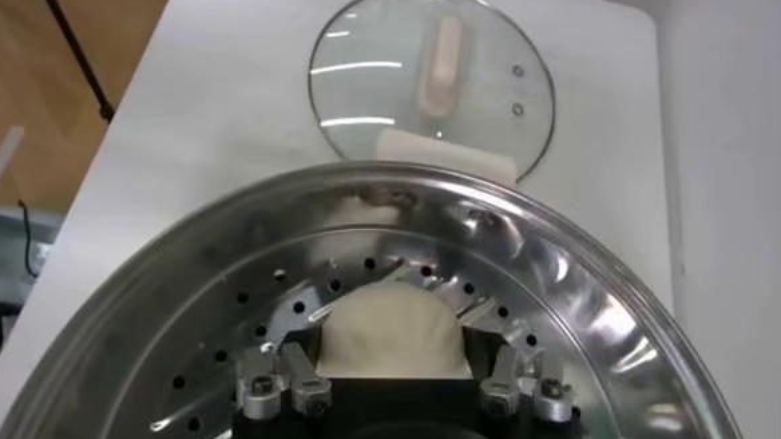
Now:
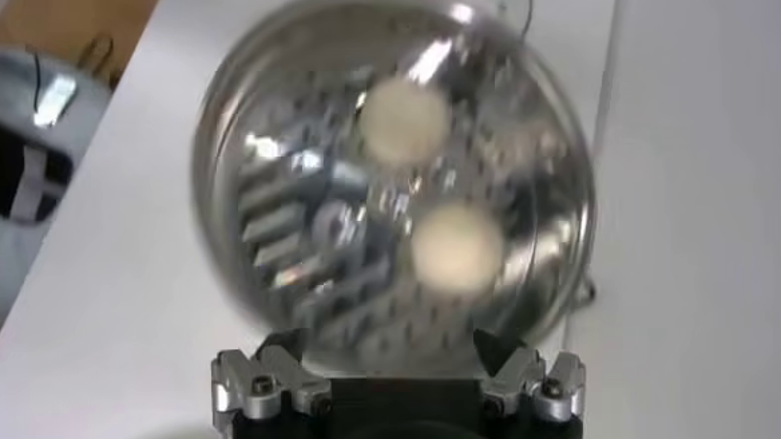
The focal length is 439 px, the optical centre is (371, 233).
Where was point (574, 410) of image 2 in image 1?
on the gripper
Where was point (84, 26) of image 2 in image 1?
[86, 164]
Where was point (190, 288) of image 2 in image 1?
out of view
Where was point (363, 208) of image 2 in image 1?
out of view
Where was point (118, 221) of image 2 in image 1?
out of view
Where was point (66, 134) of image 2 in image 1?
hidden
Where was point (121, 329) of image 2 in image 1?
out of view
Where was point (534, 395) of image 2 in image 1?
on the gripper
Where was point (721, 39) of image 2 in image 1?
out of view
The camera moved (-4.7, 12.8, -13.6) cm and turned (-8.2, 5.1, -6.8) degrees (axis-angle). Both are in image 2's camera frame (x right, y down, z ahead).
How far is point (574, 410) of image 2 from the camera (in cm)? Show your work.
Match in image 1: it moves with the camera, so can't triangulate
Estimated depth ≈ 15.1 cm
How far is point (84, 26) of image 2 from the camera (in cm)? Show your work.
Match in image 1: (86, 164)
Lens distortion: small
With the camera's turn undone = (86, 164) rotated by (8.2, -5.1, 6.8) degrees = (29, 51)
Shift in x = 29 − 84 = -55 px
Pixels from centre = 29 − 371 = -342 px
Depth = (focal length × move right − pixels from centre × move ahead) ÷ shift = (439 × (-4.7) − (-342) × (-13.6)) ÷ (-55) = (-2063.3 − 4651.2) ÷ (-55) = -6714.5 ÷ (-55) = 122.1 cm
